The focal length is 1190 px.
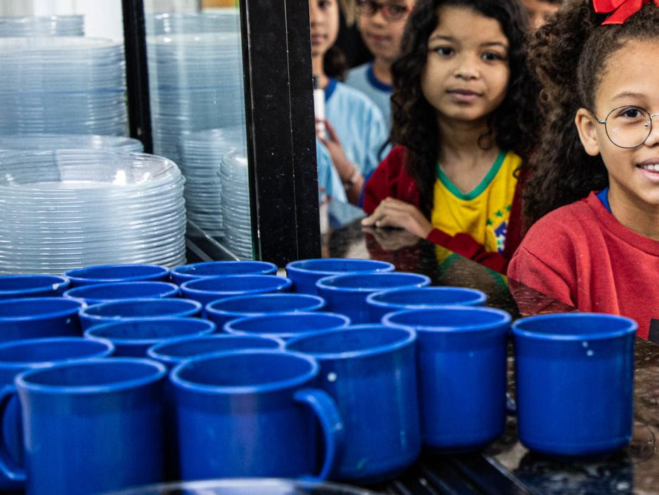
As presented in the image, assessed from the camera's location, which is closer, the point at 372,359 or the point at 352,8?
the point at 372,359

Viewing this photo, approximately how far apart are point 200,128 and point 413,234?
543 millimetres

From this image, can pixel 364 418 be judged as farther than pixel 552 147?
No

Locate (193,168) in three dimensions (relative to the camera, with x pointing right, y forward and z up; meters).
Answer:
(-0.22, 1.96, 0.13)

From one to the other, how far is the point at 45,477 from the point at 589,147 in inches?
47.1

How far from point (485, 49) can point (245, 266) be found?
1.37 m

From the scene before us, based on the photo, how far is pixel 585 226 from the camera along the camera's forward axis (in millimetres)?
1813

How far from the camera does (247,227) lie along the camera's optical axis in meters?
1.62

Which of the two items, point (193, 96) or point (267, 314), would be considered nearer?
point (267, 314)

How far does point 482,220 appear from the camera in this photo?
8.34ft

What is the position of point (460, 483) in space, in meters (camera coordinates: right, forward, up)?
(0.10, 0.94, -0.19)

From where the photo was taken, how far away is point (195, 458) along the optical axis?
89 centimetres

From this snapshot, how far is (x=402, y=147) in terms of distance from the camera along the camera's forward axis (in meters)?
2.69

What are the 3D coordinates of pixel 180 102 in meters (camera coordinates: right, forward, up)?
(-0.26, 2.11, 0.25)

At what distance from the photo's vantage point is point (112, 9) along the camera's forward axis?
2.87 meters

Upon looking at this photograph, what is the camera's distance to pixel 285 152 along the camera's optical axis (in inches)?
60.5

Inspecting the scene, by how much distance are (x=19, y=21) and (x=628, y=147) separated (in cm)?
148

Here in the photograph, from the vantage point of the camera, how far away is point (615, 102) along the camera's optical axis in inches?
70.2

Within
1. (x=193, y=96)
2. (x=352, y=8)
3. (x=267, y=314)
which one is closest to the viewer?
(x=267, y=314)

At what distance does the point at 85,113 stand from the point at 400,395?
5.06 feet

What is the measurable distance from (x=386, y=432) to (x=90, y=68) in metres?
1.56

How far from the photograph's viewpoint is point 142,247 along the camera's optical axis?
5.27 ft

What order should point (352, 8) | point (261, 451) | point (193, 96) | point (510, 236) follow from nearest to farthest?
1. point (261, 451)
2. point (193, 96)
3. point (510, 236)
4. point (352, 8)
